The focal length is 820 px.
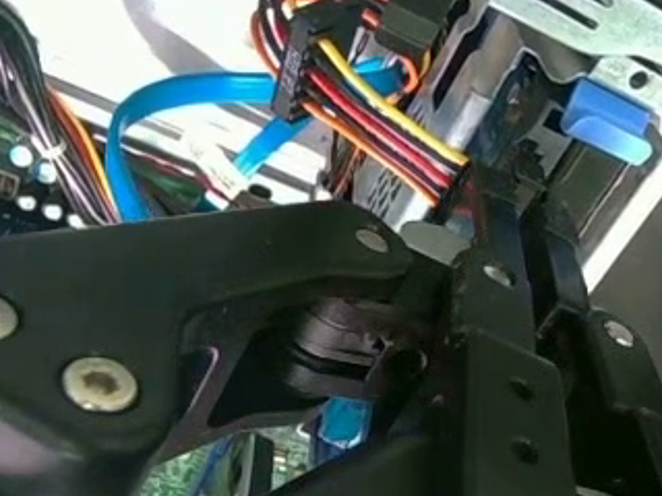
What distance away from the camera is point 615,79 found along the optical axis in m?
0.14

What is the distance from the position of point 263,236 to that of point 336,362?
0.072 feet

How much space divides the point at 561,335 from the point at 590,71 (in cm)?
4.9

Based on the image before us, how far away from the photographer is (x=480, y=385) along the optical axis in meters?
0.09

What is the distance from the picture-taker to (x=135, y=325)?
0.08m

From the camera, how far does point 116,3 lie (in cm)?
30.5

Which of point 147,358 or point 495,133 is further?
point 495,133

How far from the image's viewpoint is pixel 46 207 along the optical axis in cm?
31.7

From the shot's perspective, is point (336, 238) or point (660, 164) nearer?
point (336, 238)

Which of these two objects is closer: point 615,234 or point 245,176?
point 615,234

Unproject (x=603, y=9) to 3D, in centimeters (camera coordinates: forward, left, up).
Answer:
(12.7, -4.4, 3.8)

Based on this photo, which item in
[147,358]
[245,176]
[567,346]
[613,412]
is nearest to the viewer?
[147,358]

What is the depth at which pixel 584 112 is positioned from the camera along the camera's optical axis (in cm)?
14.4

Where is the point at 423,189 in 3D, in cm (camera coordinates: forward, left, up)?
(16.3, -1.9, 1.2)

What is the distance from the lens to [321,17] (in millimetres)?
160

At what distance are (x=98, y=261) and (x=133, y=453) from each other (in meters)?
0.03

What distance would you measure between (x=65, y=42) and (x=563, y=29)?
22.9 cm

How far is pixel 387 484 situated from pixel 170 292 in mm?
30

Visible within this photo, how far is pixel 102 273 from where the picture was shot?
88mm

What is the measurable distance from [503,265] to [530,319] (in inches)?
0.51

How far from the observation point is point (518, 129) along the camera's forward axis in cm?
15.7

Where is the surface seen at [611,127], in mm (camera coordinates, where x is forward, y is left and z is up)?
(143, -51, 22)

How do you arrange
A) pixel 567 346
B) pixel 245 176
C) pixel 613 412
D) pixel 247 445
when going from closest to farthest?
pixel 613 412
pixel 567 346
pixel 245 176
pixel 247 445
